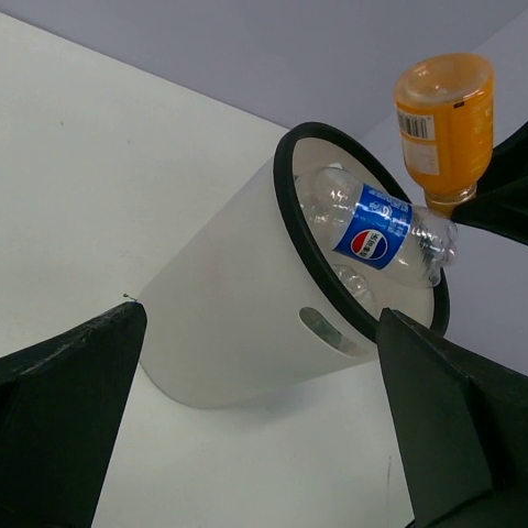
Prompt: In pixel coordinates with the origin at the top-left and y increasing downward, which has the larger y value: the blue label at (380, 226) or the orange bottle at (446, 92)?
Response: the blue label

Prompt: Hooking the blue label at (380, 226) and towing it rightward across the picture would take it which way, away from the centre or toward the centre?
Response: away from the centre

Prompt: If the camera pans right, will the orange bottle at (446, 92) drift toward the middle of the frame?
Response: yes

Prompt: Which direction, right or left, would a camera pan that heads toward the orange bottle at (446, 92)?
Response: right

